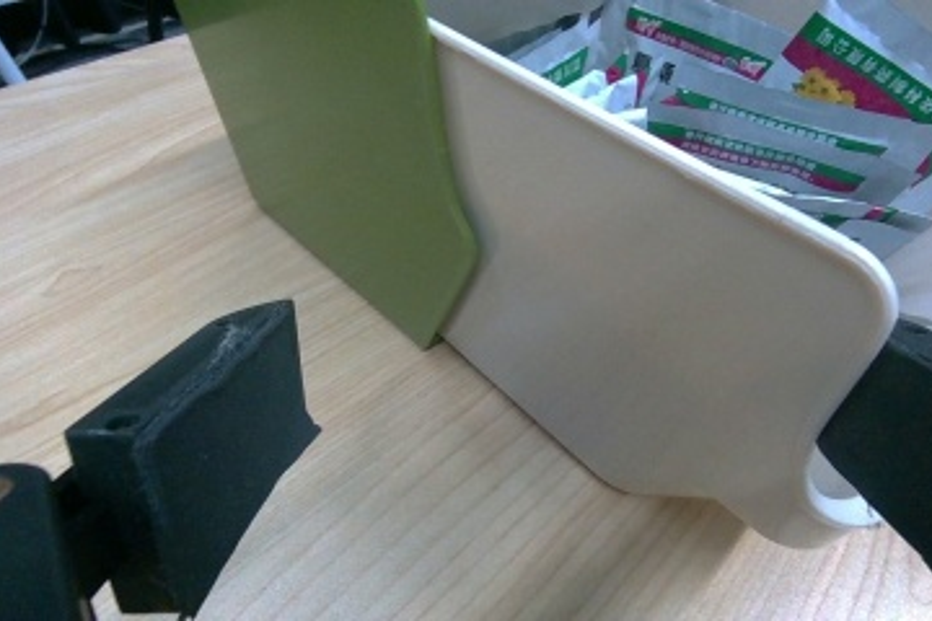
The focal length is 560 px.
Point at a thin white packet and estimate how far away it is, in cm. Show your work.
Position in the image: (793, 156)
Opposite edges: (647, 121), (899, 193)
Size in the image = √((899 - 647)² + (193 - 121)²) = 262 px
Real size ≈ 7.4 cm
Depth = focal length × real size / size in the image = 560 × 7.4 / 262 = 15.8 cm
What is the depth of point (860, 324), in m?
0.071
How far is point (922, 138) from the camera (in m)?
0.149
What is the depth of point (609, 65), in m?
0.194
